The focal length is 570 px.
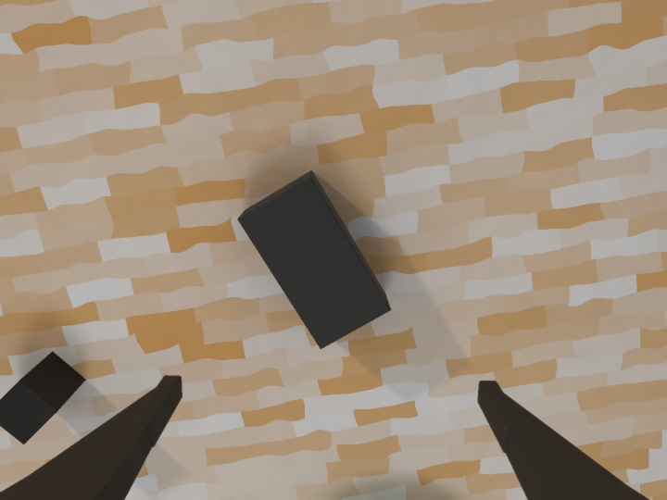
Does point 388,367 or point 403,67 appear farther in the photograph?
point 388,367

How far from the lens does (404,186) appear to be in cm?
30.7

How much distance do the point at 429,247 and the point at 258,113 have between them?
11.6 cm

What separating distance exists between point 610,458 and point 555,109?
212mm

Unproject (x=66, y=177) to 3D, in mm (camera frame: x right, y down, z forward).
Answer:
(-141, -38, 303)

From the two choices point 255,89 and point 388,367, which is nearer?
point 255,89

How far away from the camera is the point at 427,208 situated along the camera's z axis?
1.017 feet

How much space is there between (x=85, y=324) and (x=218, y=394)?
0.08 meters

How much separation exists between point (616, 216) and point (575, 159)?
0.04 meters

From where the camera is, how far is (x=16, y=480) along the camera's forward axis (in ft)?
1.13

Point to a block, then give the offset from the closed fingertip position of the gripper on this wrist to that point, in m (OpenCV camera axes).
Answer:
(38,397), offset (-0.150, 0.034, 0.124)

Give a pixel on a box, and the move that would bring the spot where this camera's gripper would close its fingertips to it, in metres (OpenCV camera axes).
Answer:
(315, 259), offset (-0.008, -0.036, 0.116)

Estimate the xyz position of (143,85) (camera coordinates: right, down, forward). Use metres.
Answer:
(-0.097, -0.084, 0.293)

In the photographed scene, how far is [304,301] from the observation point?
0.29m

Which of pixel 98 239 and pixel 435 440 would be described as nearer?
pixel 98 239

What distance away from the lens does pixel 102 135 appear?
29.9cm

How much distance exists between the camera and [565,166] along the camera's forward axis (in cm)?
30.6

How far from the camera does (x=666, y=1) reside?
28.7cm

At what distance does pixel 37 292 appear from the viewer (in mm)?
318
